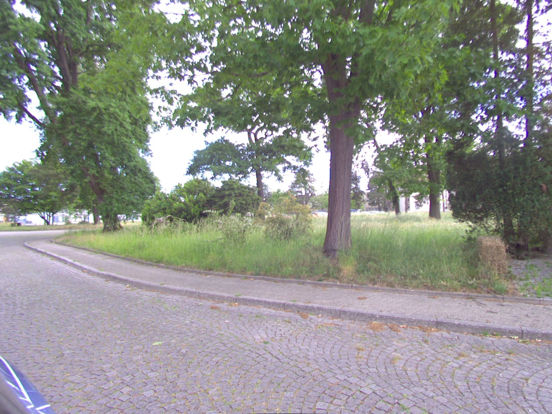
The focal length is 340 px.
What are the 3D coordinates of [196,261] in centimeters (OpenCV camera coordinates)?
(-219, 146, 954)

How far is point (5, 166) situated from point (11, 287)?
6557cm

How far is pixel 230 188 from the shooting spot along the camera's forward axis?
20.6 meters

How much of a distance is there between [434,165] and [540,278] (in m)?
28.0

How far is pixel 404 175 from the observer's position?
3092cm

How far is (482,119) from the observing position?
30.5 ft

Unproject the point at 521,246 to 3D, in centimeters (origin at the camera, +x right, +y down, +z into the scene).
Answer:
(757, 118, 1036)

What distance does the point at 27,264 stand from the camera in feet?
40.9

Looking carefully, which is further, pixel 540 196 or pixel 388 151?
pixel 388 151

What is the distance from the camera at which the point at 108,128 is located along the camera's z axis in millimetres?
21272

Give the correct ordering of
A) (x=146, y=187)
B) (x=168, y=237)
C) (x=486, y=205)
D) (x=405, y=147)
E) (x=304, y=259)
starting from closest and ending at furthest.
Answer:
(x=304, y=259)
(x=486, y=205)
(x=405, y=147)
(x=168, y=237)
(x=146, y=187)

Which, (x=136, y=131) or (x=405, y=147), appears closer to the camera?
(x=405, y=147)

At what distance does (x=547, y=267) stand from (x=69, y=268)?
13.3 meters

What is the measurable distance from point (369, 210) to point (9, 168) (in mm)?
69935

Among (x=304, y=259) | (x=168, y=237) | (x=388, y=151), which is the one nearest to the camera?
(x=304, y=259)

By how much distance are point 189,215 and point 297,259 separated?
13.2 metres

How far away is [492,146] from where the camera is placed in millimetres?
9553

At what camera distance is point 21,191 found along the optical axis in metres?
55.4

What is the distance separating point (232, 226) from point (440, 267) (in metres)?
6.24

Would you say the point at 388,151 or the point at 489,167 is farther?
the point at 388,151

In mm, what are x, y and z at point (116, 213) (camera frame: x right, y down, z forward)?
(-10957, 391, 24024)

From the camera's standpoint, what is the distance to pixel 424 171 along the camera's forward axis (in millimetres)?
32333

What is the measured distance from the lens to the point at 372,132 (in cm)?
573
